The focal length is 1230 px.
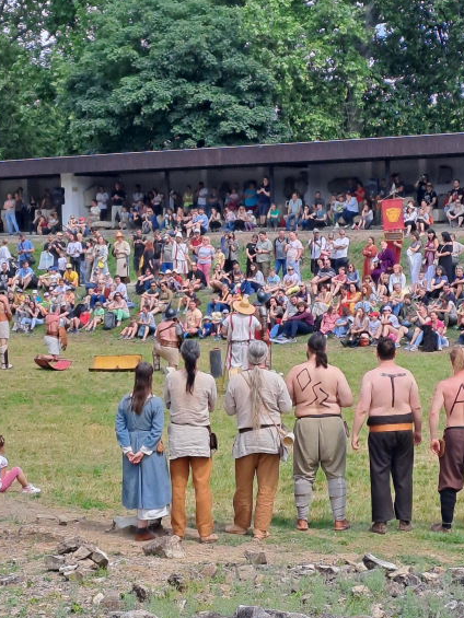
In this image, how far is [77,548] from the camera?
32.5ft

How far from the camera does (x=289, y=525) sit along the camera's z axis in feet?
38.4

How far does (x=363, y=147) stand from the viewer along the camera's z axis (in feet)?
106

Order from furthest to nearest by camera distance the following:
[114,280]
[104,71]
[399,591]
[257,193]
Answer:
[104,71]
[257,193]
[114,280]
[399,591]

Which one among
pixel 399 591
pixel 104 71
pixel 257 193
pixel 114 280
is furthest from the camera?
pixel 104 71

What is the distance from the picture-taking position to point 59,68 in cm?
4250

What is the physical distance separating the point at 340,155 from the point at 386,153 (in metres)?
1.31

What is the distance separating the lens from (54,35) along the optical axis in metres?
49.7

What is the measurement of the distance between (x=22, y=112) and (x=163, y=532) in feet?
134

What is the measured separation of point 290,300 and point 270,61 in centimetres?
1628

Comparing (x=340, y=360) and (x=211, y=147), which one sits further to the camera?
(x=211, y=147)

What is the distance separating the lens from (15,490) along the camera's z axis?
1357 cm

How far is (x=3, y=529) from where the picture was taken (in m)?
11.3

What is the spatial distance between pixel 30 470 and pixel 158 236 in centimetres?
1638

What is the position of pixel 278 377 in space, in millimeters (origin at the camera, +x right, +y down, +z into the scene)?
(419, 620, 11050)

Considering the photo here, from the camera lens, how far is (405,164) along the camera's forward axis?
111 ft

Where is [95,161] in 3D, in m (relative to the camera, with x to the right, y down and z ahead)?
(-3.97, -4.31, 35.91)

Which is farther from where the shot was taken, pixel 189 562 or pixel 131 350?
pixel 131 350

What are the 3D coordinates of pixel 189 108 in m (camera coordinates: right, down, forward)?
(-1.34, -6.35, 38.99)

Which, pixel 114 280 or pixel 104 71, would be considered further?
pixel 104 71

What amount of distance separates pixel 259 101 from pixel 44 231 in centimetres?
862

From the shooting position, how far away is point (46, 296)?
94.6 ft

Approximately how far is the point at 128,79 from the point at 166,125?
6.23ft
